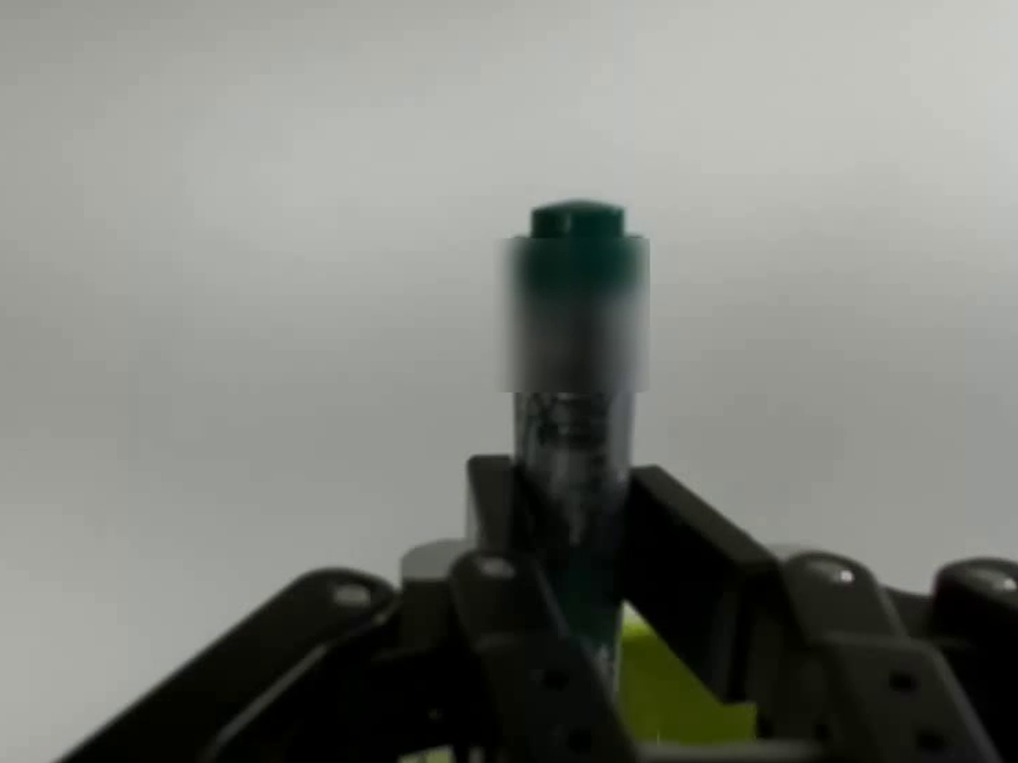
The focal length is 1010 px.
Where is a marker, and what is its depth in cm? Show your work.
Position in the image: (579, 258)
Endpoints: (515, 442), (630, 442)
Apparent size = 630 - 515 = 115 px
Real size ≈ 1.7 cm
Depth = focal length · real size / apparent size = 1010 · 1.7 / 115 = 14.9 cm
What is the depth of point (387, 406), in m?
0.318
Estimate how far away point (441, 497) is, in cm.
31.7
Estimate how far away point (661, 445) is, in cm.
33.0
